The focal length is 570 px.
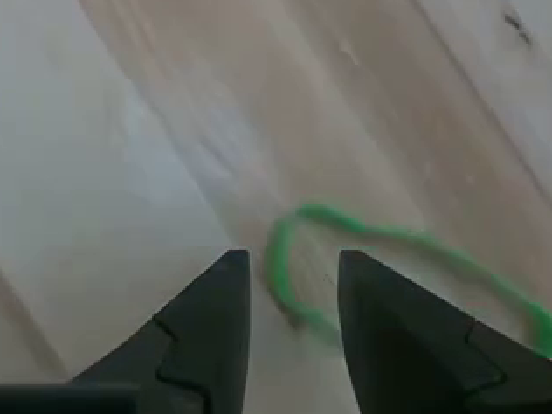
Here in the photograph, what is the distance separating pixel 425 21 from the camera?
15.2 cm

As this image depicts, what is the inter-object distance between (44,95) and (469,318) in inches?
3.71

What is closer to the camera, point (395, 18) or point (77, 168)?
point (77, 168)

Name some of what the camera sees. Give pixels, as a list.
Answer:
- green band (406, 266)

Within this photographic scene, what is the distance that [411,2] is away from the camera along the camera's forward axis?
15.1 centimetres

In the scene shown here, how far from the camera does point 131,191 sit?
0.400 feet

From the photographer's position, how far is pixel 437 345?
7.1 cm

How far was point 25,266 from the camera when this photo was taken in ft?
0.372

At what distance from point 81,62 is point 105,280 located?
48 millimetres

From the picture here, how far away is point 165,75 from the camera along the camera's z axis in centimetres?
12.8

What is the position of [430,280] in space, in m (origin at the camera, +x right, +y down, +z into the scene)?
(0.037, 0.018, 0.141)

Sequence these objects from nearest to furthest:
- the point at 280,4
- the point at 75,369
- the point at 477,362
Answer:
the point at 477,362 < the point at 75,369 < the point at 280,4

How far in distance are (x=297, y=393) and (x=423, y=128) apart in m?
0.072

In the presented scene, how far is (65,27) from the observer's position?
0.400 ft

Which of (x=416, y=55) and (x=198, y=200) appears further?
(x=416, y=55)

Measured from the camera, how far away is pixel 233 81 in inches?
5.22

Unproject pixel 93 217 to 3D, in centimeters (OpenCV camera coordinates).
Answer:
(-3.9, 0.2, 11.9)

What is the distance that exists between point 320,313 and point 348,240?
0.72 inches
